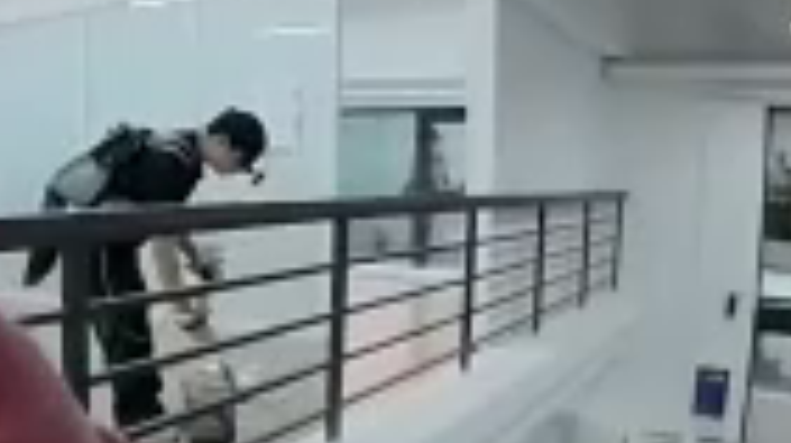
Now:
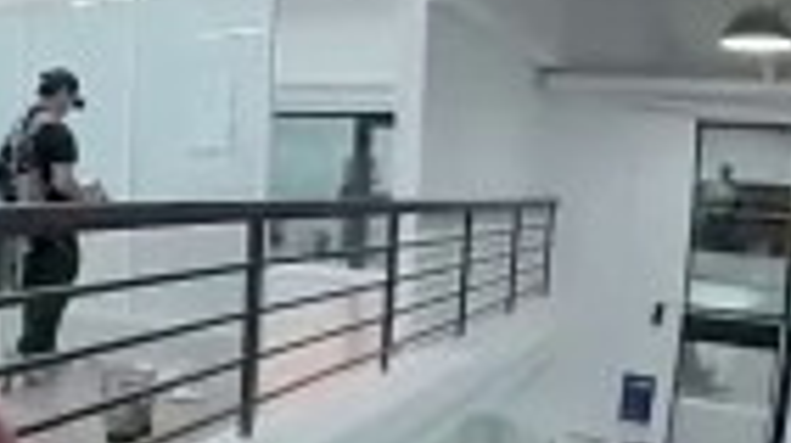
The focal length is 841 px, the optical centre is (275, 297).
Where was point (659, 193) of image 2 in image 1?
[729, 182]
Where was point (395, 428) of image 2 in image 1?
[476, 431]
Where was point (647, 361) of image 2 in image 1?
[721, 354]
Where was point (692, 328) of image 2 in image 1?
[765, 319]
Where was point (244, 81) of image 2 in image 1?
[311, 79]
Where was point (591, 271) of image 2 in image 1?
[663, 264]
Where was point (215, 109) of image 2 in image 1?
[283, 108]
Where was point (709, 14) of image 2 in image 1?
out of view
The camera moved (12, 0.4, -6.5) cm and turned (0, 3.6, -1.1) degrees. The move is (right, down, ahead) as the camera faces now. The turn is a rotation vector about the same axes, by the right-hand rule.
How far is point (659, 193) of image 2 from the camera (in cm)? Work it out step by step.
Match in image 1: (729, 182)
Lens distortion: too large to triangulate
Estimated depth ≈ 677.1 cm
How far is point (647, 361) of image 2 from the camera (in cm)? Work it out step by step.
Match in image 1: (721, 354)
Lens distortion: too large to triangulate
Estimated depth ≈ 695.8 cm
